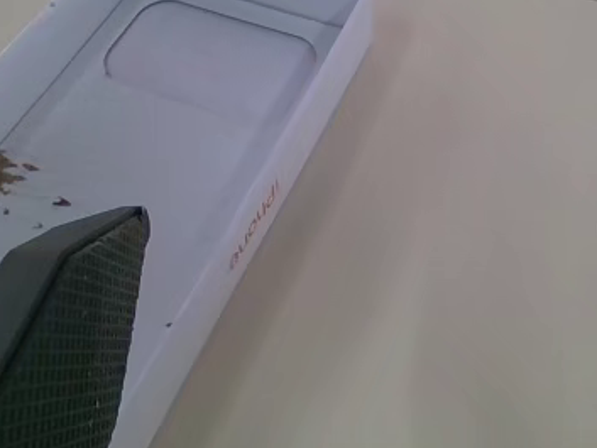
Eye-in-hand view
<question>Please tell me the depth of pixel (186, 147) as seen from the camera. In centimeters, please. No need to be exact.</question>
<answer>22 cm.</answer>
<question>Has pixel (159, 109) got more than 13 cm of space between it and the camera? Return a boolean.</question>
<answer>True</answer>
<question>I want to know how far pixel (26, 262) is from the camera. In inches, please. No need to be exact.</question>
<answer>3 in.</answer>
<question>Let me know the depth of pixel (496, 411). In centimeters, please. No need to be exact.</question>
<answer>17 cm.</answer>
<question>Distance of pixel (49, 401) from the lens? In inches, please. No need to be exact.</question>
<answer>3 in.</answer>
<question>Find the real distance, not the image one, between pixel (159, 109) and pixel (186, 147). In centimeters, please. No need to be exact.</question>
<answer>2 cm.</answer>
